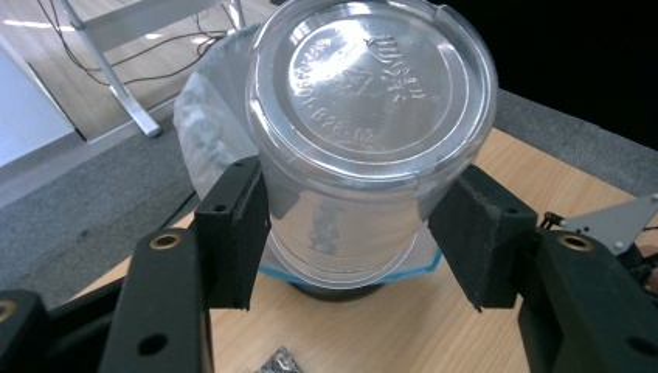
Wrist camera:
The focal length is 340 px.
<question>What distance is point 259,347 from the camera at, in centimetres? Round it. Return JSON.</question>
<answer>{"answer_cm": 40}</answer>
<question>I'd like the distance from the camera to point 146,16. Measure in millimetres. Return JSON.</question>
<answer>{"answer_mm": 1583}</answer>
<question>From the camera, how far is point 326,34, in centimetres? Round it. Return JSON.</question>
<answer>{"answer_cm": 8}</answer>
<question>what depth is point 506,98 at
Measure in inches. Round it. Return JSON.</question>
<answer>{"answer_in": 62}</answer>
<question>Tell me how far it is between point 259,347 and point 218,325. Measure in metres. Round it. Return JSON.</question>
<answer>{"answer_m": 0.06}</answer>
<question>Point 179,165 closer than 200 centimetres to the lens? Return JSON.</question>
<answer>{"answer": true}</answer>
